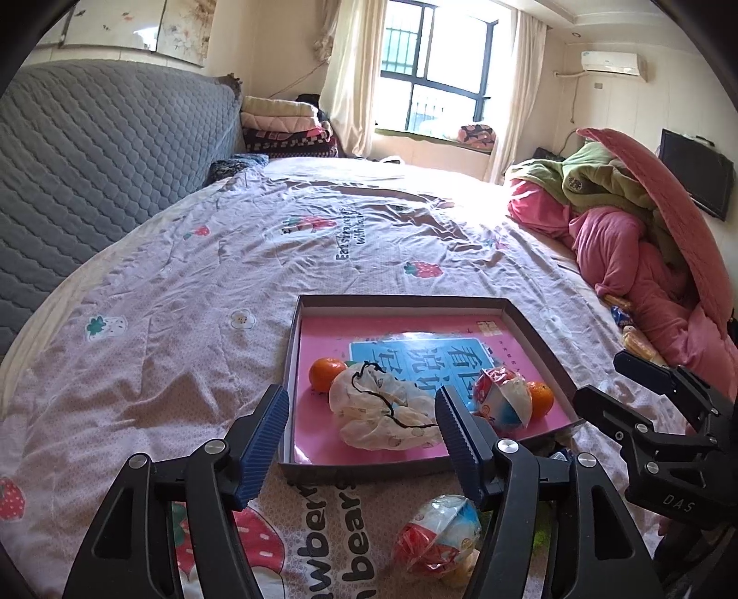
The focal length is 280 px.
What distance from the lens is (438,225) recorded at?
0.67 m

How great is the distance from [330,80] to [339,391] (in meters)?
2.71

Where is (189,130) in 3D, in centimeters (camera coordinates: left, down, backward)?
(70.0, -74.5, -79.7)

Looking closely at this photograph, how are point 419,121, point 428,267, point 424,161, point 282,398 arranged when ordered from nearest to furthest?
point 282,398 < point 428,267 < point 424,161 < point 419,121

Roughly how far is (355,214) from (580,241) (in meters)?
0.64

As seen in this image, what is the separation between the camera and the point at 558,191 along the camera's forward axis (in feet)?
2.50

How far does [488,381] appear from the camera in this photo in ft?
0.77

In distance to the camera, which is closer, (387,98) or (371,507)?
(371,507)

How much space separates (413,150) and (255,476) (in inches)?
118.17

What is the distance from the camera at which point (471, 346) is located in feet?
1.12

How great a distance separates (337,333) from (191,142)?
3.584ft

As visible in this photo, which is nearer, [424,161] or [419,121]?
[424,161]

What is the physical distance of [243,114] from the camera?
1335mm

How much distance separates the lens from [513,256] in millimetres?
590

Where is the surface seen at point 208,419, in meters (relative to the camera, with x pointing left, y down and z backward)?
(0.149, 0.099, -0.230)

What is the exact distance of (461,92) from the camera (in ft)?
8.37

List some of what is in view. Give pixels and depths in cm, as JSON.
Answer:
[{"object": "bed", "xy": [194, 295], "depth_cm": 35.4}, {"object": "wrapped snack ball", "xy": [438, 535], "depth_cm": 12.5}]

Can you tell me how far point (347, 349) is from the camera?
0.32 meters
